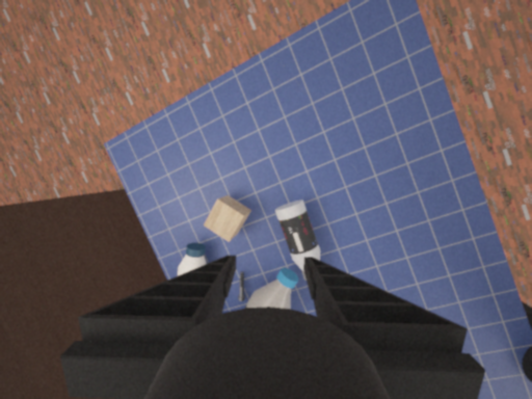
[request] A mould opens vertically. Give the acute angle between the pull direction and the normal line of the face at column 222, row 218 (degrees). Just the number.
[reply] 0
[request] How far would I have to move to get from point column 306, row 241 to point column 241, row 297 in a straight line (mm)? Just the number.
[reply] 162
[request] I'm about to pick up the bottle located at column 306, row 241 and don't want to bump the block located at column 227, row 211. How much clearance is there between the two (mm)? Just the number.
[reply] 43
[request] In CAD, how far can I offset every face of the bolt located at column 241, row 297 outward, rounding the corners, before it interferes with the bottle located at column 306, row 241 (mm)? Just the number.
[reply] 92
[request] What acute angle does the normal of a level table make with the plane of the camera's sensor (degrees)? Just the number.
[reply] 76
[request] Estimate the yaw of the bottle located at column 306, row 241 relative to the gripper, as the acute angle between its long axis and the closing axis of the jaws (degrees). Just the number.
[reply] 69
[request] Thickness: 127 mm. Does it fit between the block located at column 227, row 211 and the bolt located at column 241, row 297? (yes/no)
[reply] no
